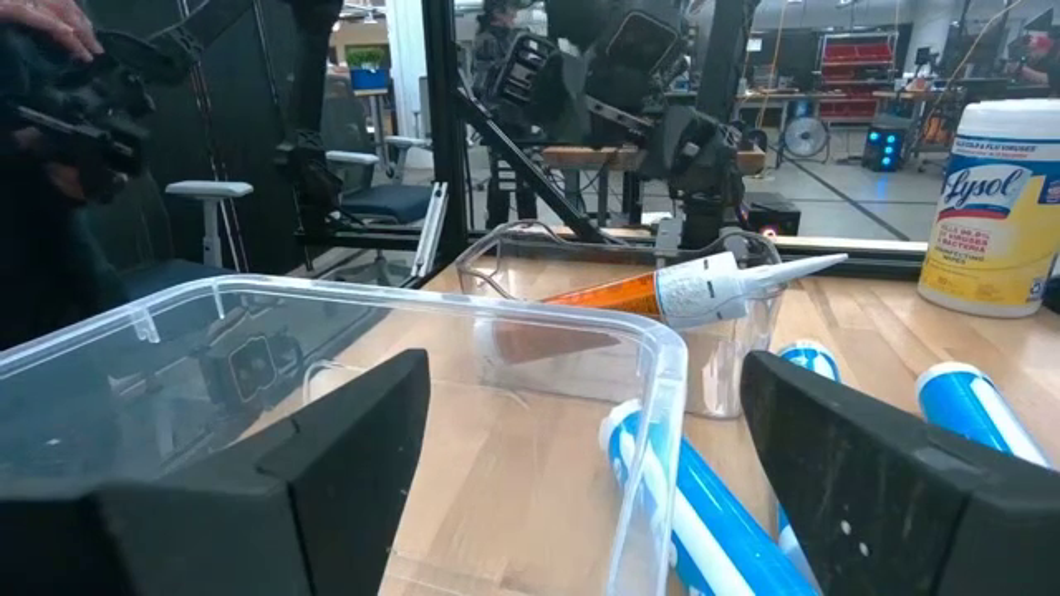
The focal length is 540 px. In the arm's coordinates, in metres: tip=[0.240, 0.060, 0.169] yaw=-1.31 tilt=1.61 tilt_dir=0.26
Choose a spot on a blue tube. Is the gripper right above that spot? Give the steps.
Blue tube: at (726, 560)
Going straight down, the gripper lands: below the picture
Offset right in the picture: about 0.076 m
Offset up in the picture: about 0.095 m
Picture right, in the arm's axes = (cos(yaw), sin(yaw)) = (cos(-1.31), sin(-1.31)) = (0.258, -0.966)
Picture up, in the arm's axes = (-sin(yaw), cos(yaw)) = (0.966, 0.258)
Move = offset right * picture right + offset up * picture up = 0.076 * (0.258, -0.966) + 0.095 * (0.966, 0.258) = (0.111, -0.049) m
Goal = tip + move = (0.240, 0.060) + (0.111, -0.049) = (0.351, 0.011) m
Length of the move = sqrt(0.111^2 + (-0.049)^2) = 0.121 m
Lined up (within 0.02 m)? 0.121 >= 0.02, so no
